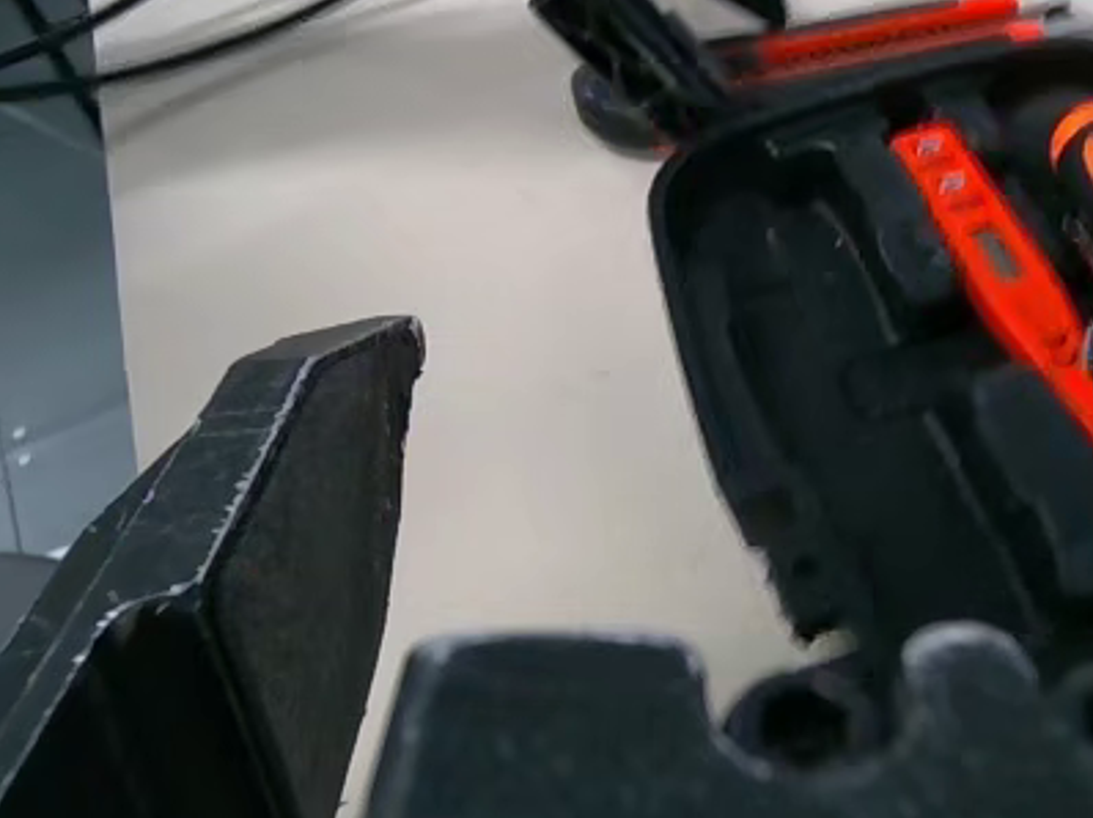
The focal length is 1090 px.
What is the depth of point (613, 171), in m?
0.304
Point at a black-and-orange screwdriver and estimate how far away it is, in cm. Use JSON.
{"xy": [1077, 141], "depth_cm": 26.4}
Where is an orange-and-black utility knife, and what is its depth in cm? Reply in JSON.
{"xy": [1011, 284], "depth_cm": 24.0}
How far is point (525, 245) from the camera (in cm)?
29.0
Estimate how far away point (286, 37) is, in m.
0.362
